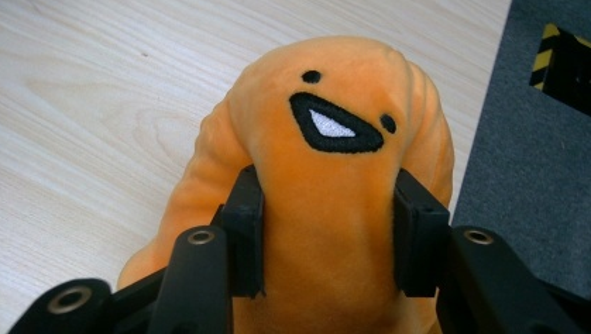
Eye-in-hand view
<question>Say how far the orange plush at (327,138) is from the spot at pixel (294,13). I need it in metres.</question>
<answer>0.209</answer>
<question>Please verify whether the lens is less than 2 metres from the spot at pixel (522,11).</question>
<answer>yep</answer>
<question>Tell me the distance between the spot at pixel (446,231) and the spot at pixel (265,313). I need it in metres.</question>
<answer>0.054</answer>
